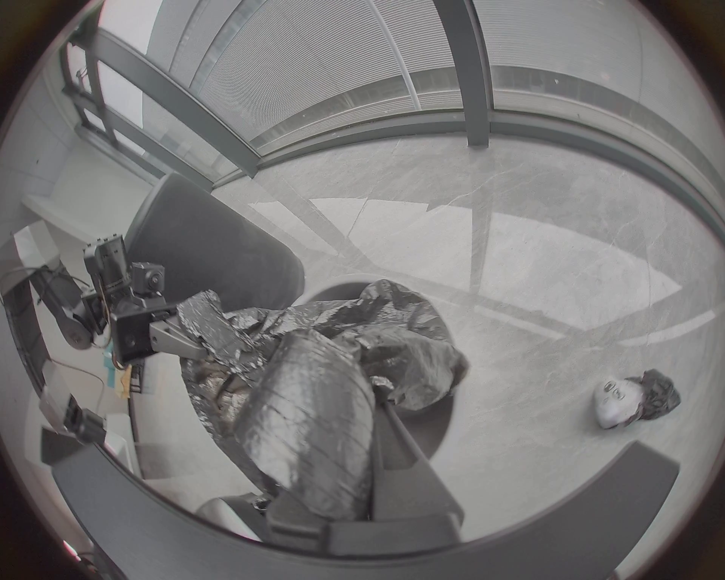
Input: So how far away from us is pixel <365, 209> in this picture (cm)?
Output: 56.7
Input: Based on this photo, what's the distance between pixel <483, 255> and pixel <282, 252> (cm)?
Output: 49.9
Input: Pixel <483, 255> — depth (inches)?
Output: 14.4
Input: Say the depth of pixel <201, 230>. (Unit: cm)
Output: 30.0
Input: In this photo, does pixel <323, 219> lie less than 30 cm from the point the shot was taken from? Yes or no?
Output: No
